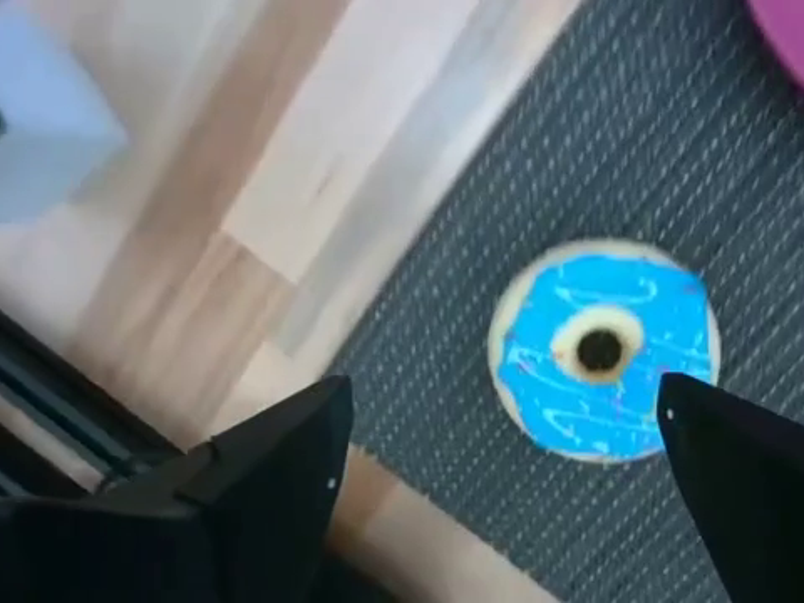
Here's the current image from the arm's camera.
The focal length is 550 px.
Input: What distance lies between the blue-iced donut located at 605,350 and the tips of the gripper in cm? Round it.
Output: I estimate 9 centimetres.
